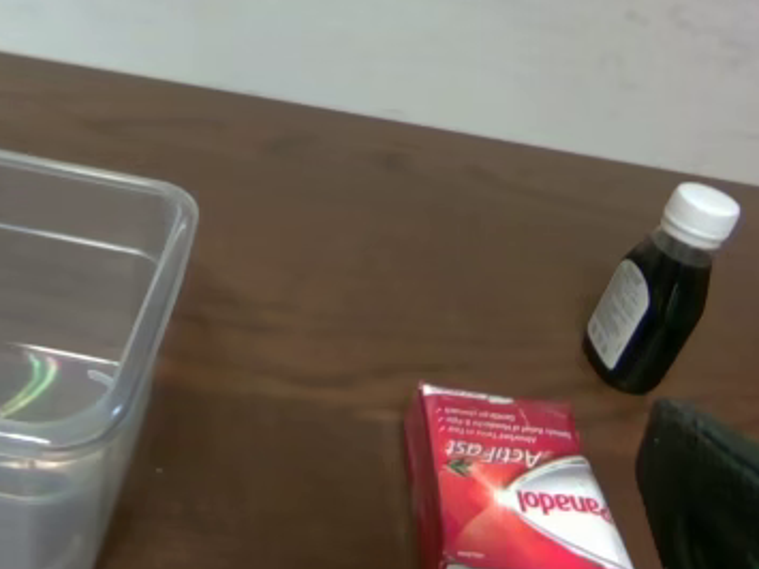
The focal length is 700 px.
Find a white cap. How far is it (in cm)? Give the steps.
Location: (702, 210)
Edge pixels: (687, 242), (713, 188)
Span in pixels = √((713 − 687)² + (242 − 188)²) = 60 px
True span ≈ 2.9 cm
Distance from the camera = focal length × true span ÷ span in pixels = 700 × 2.9 ÷ 60 = 33.8 cm
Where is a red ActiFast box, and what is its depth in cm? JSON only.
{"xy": [512, 516], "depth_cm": 24.7}
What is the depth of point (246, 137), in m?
0.542
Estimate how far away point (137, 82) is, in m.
0.592
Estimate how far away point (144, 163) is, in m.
0.483
